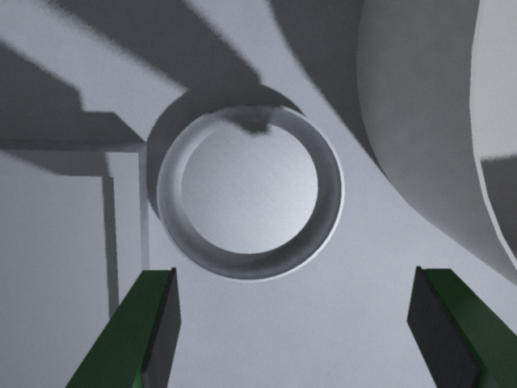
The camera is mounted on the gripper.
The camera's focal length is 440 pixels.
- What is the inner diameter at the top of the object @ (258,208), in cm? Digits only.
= 6.9
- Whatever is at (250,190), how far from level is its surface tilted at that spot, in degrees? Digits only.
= 0
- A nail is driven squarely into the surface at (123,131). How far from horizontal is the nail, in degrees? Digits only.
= 90
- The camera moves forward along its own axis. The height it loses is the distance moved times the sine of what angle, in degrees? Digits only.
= 73
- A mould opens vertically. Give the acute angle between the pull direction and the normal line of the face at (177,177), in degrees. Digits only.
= 31
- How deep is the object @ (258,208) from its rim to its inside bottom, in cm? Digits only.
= 0.9
